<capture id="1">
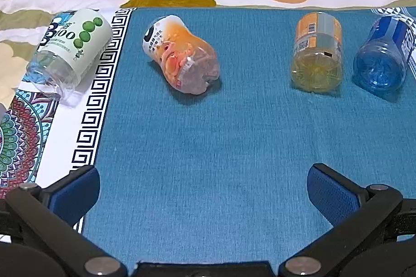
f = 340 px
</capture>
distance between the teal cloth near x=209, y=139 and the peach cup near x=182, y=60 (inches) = 3.4
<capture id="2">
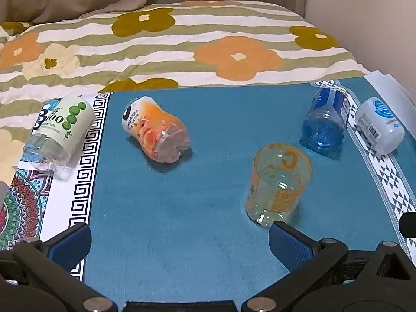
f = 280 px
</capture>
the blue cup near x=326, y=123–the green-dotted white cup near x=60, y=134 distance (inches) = 13.7
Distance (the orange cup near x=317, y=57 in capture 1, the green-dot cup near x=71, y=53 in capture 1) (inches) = 10.5
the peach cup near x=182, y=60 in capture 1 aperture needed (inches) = 2.2
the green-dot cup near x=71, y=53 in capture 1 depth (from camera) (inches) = 14.2
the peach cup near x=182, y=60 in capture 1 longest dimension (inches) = 3.8
